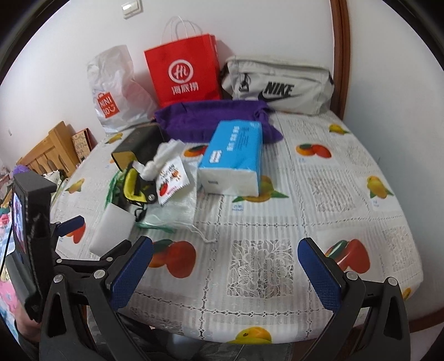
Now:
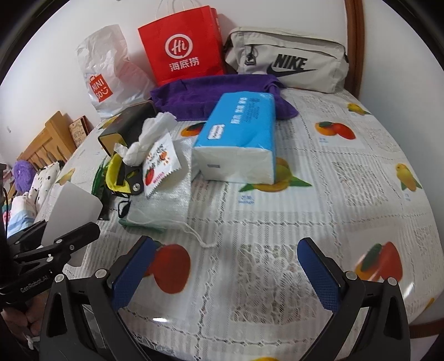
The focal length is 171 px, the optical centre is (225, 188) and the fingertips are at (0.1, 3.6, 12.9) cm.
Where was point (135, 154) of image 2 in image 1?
[151, 171]
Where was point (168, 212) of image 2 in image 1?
[178, 216]
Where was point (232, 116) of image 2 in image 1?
[228, 144]
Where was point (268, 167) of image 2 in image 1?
[254, 183]
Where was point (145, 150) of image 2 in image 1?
[158, 168]
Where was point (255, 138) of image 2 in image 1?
[245, 162]
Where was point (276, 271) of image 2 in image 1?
[260, 258]
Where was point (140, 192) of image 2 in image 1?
[154, 201]
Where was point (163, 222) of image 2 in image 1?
[174, 224]
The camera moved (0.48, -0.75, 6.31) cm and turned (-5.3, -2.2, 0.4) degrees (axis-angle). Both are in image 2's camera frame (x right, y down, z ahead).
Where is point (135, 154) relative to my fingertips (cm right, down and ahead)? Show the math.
In image 1: (151, 171)
Lens distortion: too large to triangulate
Depth ≈ 19.2 cm
Right of the camera ≈ -11.4 cm
Down from the camera ≈ -4.4 cm
Offset = (right, down, depth) − fingertips = (-11.4, -4.4, 19.2) − (0.1, 3.6, 12.9) = (-11.5, -8.0, 6.3) cm
Is that point where the fingertips would close? no
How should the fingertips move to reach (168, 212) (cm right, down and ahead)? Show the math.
In image 1: (178, 216)
Lens distortion: small
Corrected for the turn = (178, 216) rotated by (5.3, 2.2, -0.4) degrees = (186, 200)
Parallax in x = 186 − 168 = 18 px
Pixels from centre = 186 − 225 = -39 px
Depth = (focal length × move right − pixels from centre × move ahead) / parallax = (171 × 0.48 − (-39) × 6.31) / 18 = (82.08 − (-246.09)) / 18 = 328.17 / 18 = 18.2 cm
Right of the camera ≈ -6.4 cm
Down from the camera ≈ 2.6 cm
Offset = (right, down, depth) − fingertips = (-6.4, 2.6, 18.2) − (0.1, 3.6, 12.9) = (-6.5, -1.0, 5.3) cm
Is that point where the fingertips would close? no
